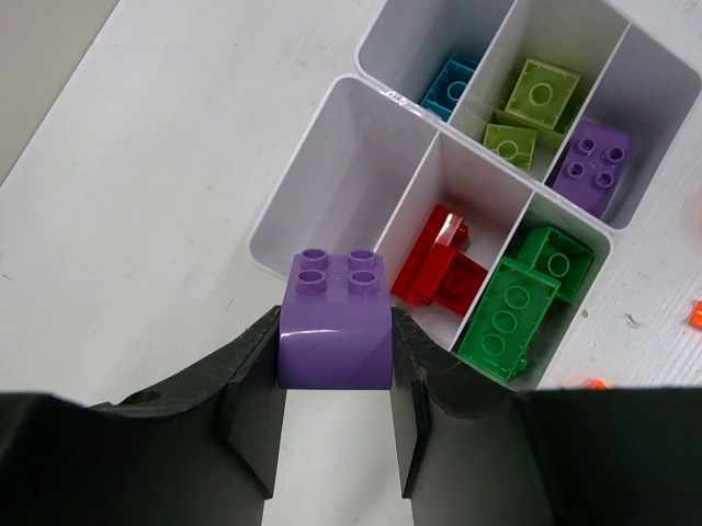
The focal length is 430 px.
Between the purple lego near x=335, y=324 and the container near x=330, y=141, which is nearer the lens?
the purple lego

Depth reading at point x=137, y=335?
approximately 35.0cm

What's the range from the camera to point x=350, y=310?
approximately 12.6cm

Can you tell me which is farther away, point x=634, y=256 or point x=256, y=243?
point x=634, y=256

